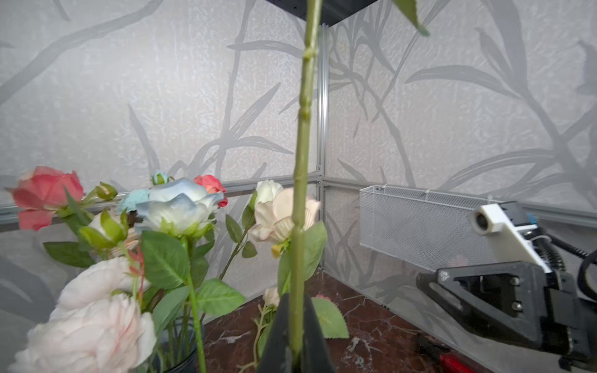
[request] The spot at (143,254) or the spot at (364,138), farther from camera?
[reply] The spot at (364,138).
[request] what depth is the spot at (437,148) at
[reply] 60.5 cm.
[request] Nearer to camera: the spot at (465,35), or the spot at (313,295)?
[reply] The spot at (465,35).
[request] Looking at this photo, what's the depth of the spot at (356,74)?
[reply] 77.2 cm.
